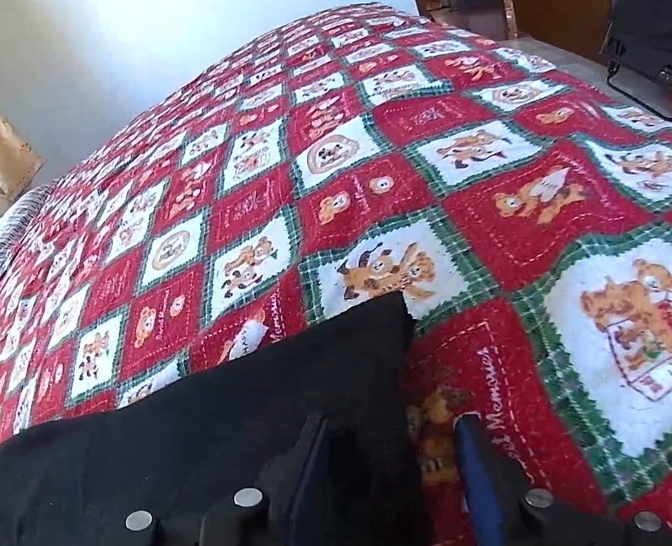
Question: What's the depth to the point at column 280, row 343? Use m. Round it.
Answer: 0.17

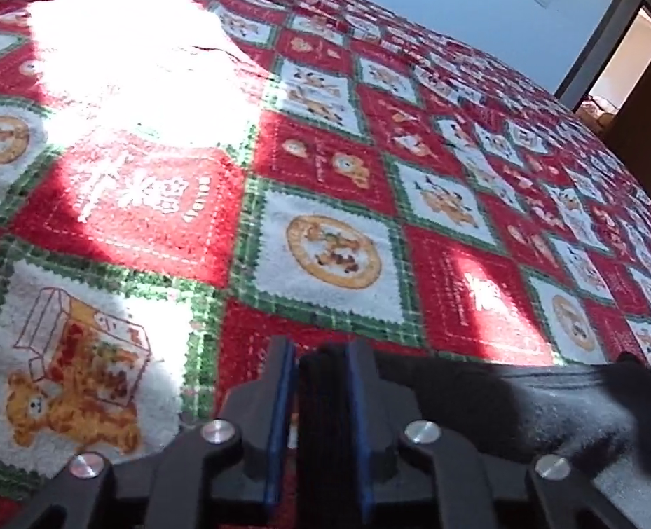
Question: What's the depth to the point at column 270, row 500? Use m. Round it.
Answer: 0.07

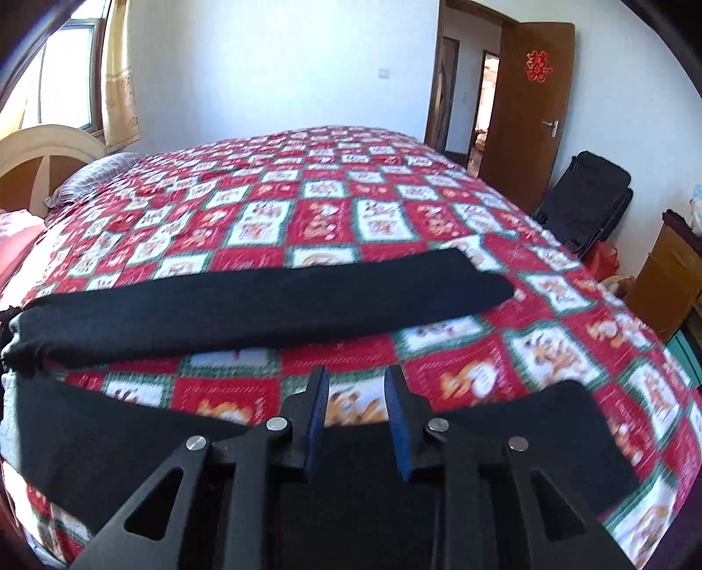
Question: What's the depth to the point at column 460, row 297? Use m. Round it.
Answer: 0.27

